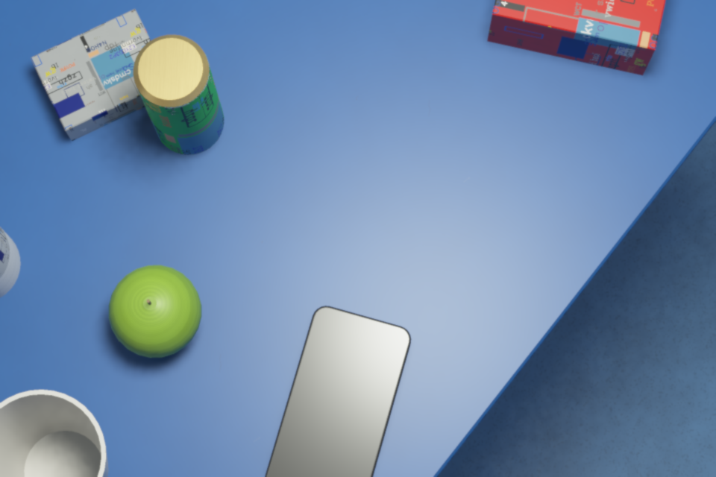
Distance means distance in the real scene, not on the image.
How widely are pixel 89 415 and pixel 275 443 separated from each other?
15.7cm

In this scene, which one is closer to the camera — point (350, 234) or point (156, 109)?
point (156, 109)

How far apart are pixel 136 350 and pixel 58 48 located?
0.796ft

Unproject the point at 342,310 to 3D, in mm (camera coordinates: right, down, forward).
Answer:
(-11, 54, 1321)

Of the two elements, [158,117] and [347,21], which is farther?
[347,21]

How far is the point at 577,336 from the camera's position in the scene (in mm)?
2068

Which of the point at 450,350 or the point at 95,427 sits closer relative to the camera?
the point at 95,427

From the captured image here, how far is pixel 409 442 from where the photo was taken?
4.287 ft

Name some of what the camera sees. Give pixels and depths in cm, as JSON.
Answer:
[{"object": "can", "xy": [179, 94], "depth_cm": 122.6}]

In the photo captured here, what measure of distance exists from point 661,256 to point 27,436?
3.314 feet

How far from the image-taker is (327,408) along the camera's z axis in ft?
4.280

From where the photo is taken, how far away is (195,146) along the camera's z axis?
4.368ft

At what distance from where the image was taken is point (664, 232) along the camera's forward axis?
2.094m

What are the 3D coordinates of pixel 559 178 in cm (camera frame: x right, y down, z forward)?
(15.4, -4.6, 134.9)

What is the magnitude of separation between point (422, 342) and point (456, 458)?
74.0 centimetres

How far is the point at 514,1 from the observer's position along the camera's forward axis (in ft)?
4.309

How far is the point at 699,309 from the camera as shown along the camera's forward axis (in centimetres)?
207.3

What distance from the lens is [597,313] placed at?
207.3 centimetres
